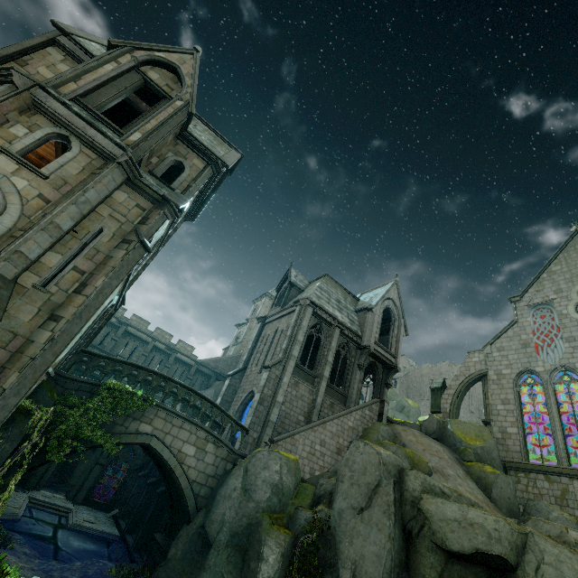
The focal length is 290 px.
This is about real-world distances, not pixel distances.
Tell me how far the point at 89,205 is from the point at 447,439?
84.9 feet

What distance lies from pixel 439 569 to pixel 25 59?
25.2 metres

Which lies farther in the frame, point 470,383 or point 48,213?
point 470,383

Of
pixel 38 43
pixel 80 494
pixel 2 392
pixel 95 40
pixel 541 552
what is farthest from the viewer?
pixel 80 494

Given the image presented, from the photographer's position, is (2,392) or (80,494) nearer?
(2,392)

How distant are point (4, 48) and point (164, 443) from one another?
1830cm

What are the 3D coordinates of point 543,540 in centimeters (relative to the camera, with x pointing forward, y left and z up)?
(867, -763, -755)

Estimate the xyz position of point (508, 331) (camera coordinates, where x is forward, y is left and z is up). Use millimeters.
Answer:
(25625, -19499, -3804)

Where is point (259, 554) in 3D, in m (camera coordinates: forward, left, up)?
(10.10, 1.03, -9.30)

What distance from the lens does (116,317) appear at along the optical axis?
3222 cm

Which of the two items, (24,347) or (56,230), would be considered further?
(56,230)

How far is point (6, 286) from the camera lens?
8500 millimetres

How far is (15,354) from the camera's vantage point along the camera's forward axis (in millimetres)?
8547

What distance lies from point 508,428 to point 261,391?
18.7 m

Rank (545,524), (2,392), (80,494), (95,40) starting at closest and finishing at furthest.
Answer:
(2,392) → (545,524) → (95,40) → (80,494)

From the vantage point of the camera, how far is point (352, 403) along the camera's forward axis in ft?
77.0

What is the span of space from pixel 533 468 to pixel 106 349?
37.5 metres

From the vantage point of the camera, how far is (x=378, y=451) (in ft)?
39.4

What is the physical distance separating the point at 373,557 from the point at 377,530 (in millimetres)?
746

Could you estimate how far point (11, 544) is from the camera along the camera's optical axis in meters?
12.4

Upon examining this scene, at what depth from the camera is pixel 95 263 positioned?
10.6m

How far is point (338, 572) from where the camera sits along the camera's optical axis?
9.88m

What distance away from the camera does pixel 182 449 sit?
43.3 feet
